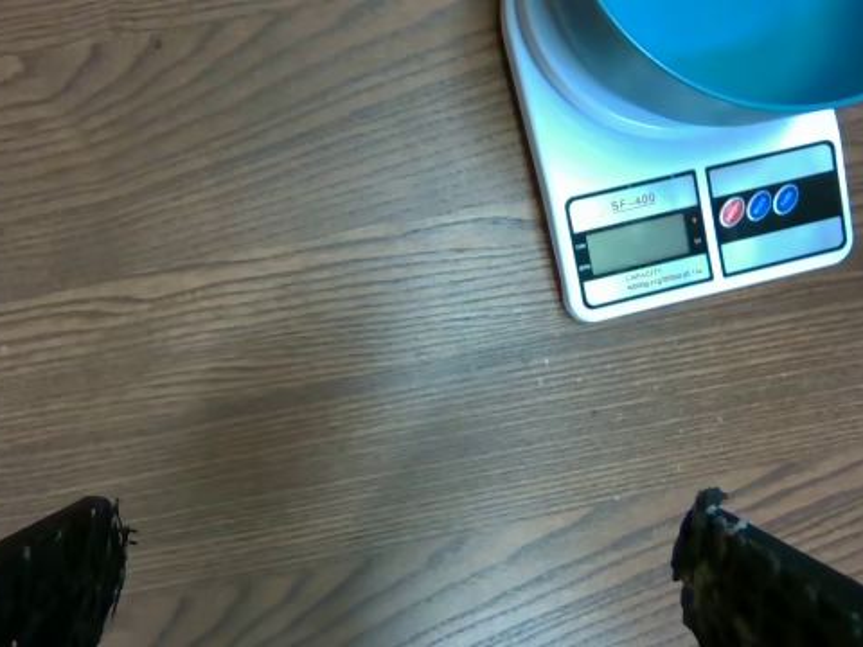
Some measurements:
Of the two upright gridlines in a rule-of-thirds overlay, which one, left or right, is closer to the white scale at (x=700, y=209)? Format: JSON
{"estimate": "right"}

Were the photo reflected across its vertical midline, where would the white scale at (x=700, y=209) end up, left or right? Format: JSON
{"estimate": "left"}

